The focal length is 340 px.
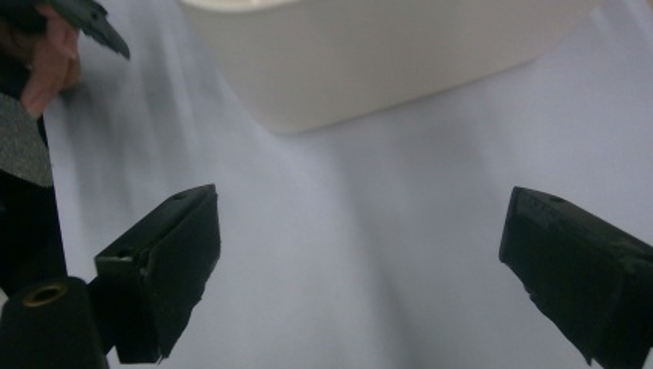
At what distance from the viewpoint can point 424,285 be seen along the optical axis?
234mm

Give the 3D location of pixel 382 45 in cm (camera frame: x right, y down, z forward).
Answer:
(2.9, -7.0, 16.9)

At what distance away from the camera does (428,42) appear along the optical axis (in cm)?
18.0

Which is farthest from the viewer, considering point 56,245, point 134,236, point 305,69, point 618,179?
point 56,245

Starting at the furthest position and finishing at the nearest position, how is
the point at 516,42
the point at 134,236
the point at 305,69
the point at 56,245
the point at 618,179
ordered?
the point at 56,245, the point at 618,179, the point at 516,42, the point at 305,69, the point at 134,236

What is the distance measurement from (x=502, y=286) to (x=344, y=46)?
194 millimetres

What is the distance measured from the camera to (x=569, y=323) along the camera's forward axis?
0.233 feet

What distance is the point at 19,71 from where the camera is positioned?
215 millimetres

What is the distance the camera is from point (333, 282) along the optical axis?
23.7cm

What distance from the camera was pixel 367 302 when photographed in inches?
9.17

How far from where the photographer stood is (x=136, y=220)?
24.8 cm

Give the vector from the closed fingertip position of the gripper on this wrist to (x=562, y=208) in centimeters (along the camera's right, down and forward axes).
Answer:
(4.4, -0.1, -3.8)

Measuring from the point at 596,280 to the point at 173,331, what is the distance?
0.277 feet

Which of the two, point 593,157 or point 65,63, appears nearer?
point 65,63

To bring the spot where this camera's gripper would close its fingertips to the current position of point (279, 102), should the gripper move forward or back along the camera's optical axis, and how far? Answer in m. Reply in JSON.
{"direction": "forward", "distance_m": 0.086}

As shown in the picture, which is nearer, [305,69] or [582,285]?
[582,285]

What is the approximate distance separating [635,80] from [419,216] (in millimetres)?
205

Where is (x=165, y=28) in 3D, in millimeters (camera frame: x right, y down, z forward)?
(-136, -132, 281)

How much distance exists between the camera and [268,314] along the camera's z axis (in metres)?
0.233

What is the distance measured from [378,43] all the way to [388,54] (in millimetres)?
15

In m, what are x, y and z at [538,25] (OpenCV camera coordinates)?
(0.129, -0.097, 0.202)

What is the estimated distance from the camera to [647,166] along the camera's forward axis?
0.813ft

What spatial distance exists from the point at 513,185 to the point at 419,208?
0.073m

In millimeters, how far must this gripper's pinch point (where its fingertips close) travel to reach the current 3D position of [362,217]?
136

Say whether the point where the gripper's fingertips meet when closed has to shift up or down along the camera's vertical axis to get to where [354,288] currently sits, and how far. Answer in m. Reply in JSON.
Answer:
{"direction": "down", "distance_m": 0.067}

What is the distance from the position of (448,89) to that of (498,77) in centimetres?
4.2

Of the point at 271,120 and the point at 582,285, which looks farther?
the point at 271,120
